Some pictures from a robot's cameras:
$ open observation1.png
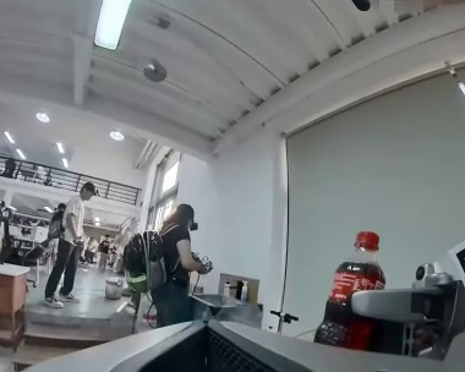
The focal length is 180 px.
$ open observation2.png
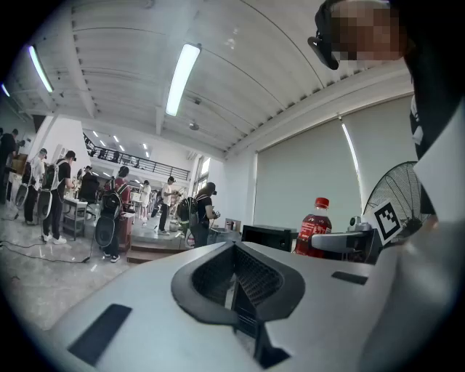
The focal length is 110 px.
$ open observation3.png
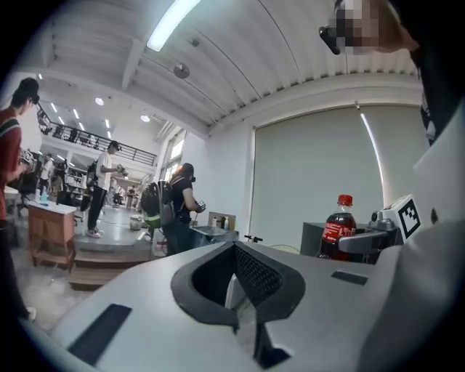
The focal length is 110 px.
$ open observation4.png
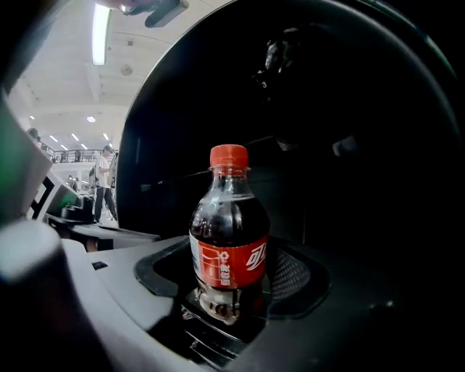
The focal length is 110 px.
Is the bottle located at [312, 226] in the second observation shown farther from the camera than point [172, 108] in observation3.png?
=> no
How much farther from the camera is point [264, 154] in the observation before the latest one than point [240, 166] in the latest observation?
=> 1.55m
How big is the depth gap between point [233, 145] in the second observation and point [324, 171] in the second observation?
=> around 1.54m
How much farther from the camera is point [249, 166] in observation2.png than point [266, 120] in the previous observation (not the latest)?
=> 0.61m
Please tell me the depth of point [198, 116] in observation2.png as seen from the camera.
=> around 1.85m
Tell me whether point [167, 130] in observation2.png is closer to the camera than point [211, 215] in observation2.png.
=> no
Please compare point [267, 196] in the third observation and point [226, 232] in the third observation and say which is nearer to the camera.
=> point [226, 232] in the third observation
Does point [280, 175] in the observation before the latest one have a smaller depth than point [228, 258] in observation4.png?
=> no
